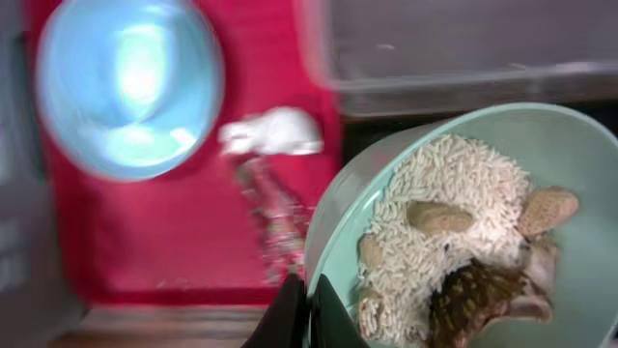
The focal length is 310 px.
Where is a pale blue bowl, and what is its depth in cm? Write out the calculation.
Position in the image: (129, 68)
Opposite edges: (37, 90), (222, 90)
Size in the image = 222 - 37 = 185 px
True size ~ 19.1 cm
Depth = focal length * true size / size in the image = 310 * 19.1 / 185 = 32.0 cm
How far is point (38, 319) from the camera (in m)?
0.31
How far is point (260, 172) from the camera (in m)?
0.31
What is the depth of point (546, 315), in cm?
11.6
